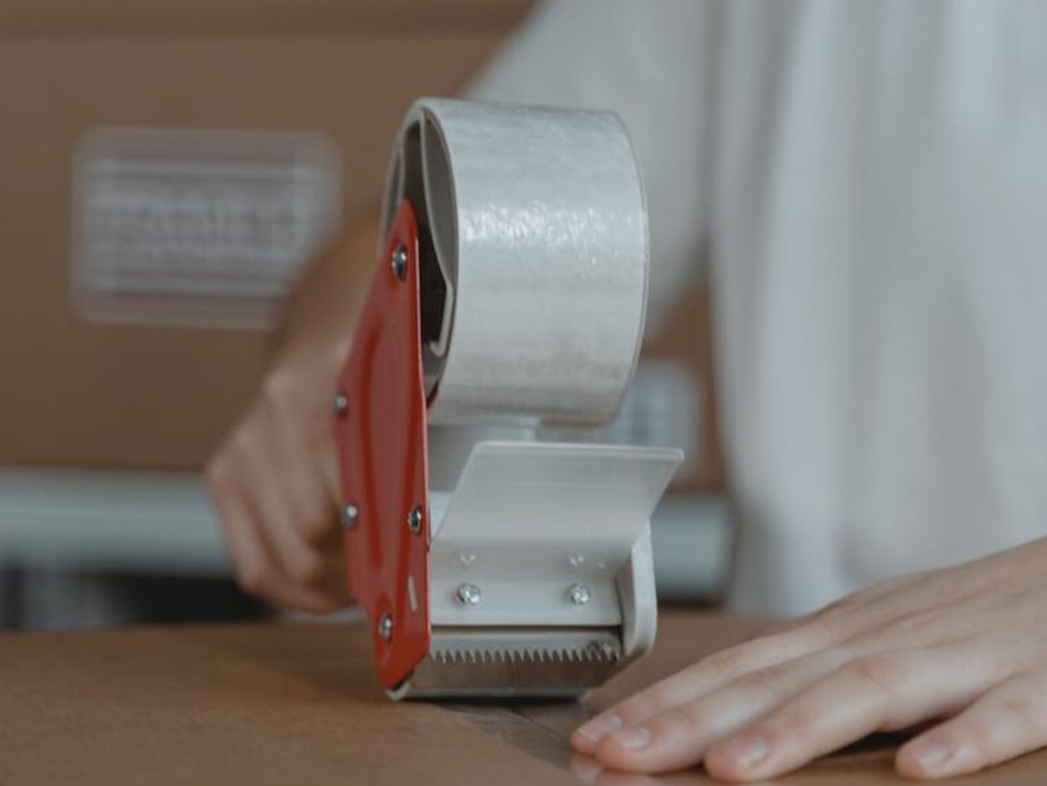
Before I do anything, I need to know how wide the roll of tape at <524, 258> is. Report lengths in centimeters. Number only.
5.6
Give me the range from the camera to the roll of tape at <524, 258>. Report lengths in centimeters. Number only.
78.9
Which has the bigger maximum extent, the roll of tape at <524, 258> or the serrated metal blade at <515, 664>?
roll of tape
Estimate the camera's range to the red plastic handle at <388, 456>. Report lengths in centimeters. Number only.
86.0
